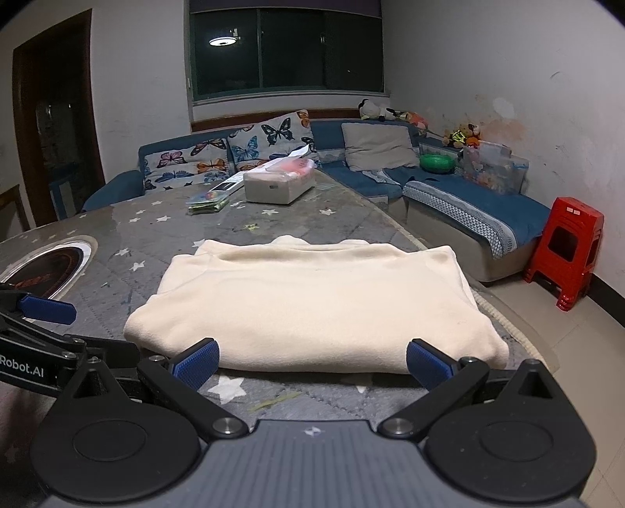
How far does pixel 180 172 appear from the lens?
5.677ft

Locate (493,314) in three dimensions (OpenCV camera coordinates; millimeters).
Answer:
(163, 41, 222)

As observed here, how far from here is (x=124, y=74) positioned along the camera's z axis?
145.9 centimetres

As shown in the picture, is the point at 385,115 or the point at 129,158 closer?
the point at 129,158

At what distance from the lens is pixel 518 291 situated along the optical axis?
128.9cm

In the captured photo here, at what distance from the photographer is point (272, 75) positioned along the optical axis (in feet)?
7.995

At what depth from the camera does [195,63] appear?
6.908ft

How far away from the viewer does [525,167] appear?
4.719 feet

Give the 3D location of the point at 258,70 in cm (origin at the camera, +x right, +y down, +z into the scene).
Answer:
(-53.2, -198.3, 236.7)

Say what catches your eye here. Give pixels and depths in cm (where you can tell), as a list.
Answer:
- red stool [566, 254]
- blue sofa [449, 195]: 146.4 cm
- garment [313, 301]: 21.7 cm

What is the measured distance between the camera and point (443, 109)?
208.6 cm

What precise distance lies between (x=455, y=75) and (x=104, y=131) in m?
2.849

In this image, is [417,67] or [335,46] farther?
[335,46]

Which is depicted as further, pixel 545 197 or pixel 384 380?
pixel 545 197

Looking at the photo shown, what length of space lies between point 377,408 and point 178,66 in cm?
239.4

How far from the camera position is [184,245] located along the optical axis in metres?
0.360

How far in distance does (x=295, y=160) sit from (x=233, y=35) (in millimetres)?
2737

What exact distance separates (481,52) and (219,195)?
2293mm
